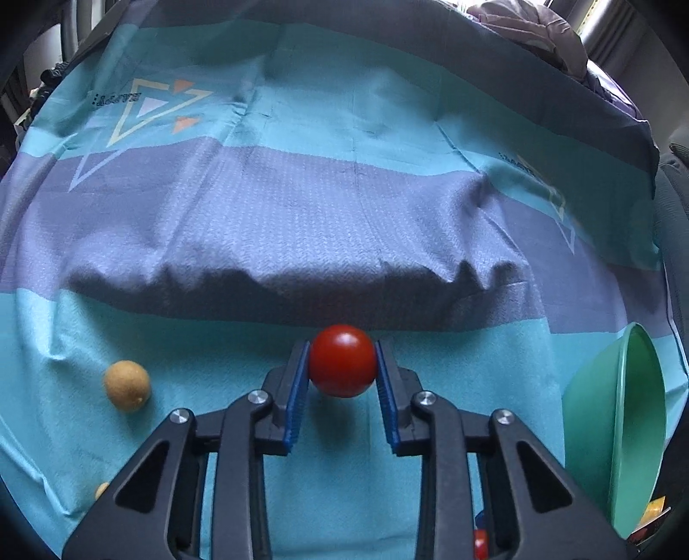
depth difference (the surface at 146,210 farther than the surface at 297,387):
0.052 meters
distance camera to the surface at 283,157:
0.195 meters
distance camera to the surface at 229,87:
0.228 meters
lens-to-surface at 319,234 distance:
0.146 meters
the surface at 549,385 depth value:
0.120 meters
